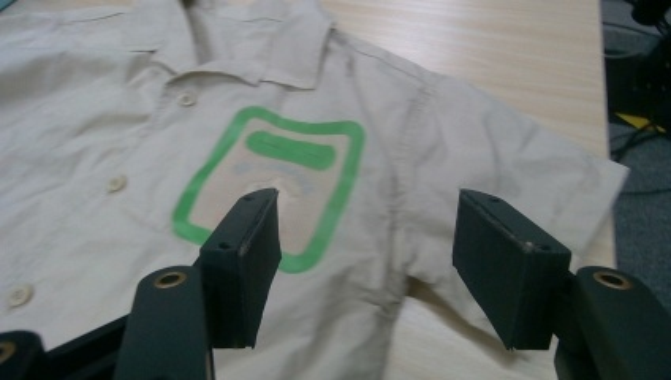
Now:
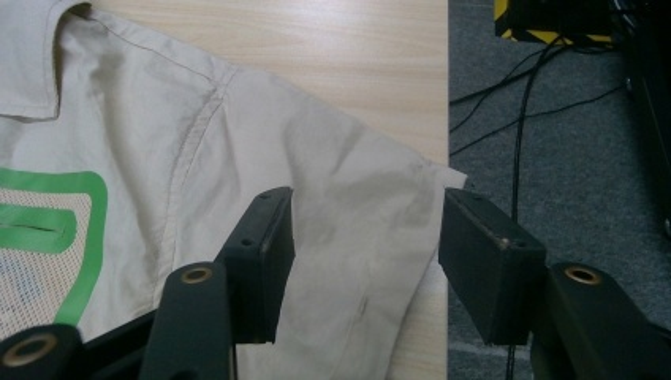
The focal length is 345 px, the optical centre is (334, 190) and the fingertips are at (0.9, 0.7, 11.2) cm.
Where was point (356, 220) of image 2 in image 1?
[536, 186]
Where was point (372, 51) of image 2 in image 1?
[541, 79]
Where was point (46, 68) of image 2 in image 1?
[315, 57]
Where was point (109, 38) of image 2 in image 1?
[348, 46]
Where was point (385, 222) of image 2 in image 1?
[560, 190]
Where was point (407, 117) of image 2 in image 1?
[573, 125]
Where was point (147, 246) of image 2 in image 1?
[392, 171]
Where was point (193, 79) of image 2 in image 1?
[409, 78]
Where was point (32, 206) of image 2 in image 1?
[298, 140]
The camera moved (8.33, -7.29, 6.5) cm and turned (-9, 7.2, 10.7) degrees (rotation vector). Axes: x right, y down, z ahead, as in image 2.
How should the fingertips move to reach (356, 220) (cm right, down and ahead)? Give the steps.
Same point in image 1: (536, 186)
Lens distortion: small
Without the rotation = (536, 186) rotated by (9, -7.2, -10.7) degrees = (476, 101)
Disparity in x = 476 - 356 = 120 px
Pixels from centre = 476 - 334 = 142 px
Depth = (focal length * move right - pixels from centre * move ahead) / disparity = (345 * 8.33 - 142 * 6.5) / 120 = (2873.85 - 923) / 120 = 1950.85 / 120 = 16.3 cm
Right of the camera = (x - centre x) * depth / focal length = (356 - 334) * 16.3 / 345 = 1.0 cm
Down from the camera = (y - centre y) * depth / focal length = (220 - 190) * 16.3 / 345 = 1.4 cm
Offset = (right, down, depth) - fingertips = (1.0, 1.4, 16.3) - (0.9, 0.7, 11.2) = (0.1, 0.7, 5.1) cm
If I closed now, would that point be between the fingertips? no
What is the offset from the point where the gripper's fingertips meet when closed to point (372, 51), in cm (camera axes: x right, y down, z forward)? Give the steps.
Same point in image 1: (541, 79)
Lens distortion: small
Without the rotation = (541, 79) rotated by (9, -7.2, -10.7) degrees = (470, -9)
Disparity in x = 470 - 372 = 98 px
Pixels from centre = 470 - 334 = 136 px
Depth = (focal length * move right - pixels from centre * move ahead) / disparity = (345 * 8.33 - 136 * 6.5) / 98 = (2873.85 - 884) / 98 = 1989.85 / 98 = 20.3 cm
Right of the camera = (x - centre x) * depth / focal length = (372 - 334) * 20.3 / 345 = 2.2 cm
Down from the camera = (y - centre y) * depth / focal length = (51 - 190) * 20.3 / 345 = -8.2 cm
Offset = (right, down, depth) - fingertips = (2.2, -8.2, 20.3) - (0.9, 0.7, 11.2) = (1.3, -8.9, 9.1) cm
If I closed now, would that point be between the fingertips? no
